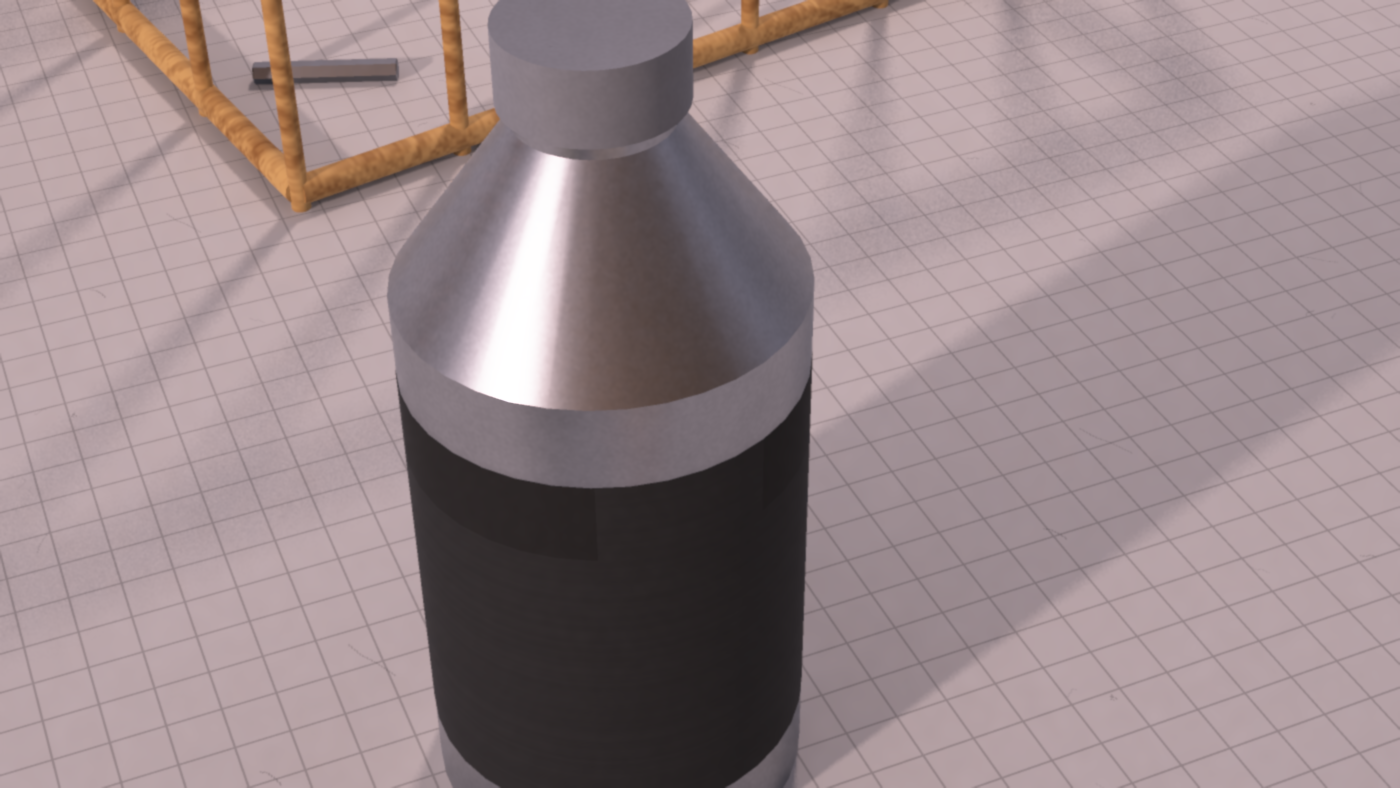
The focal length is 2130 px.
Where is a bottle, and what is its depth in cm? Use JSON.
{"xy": [607, 424], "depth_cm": 31.5}
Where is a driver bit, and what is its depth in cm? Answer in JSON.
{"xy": [333, 71], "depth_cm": 59.3}
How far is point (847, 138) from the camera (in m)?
0.571
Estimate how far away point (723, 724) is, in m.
0.364
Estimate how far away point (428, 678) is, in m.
0.416
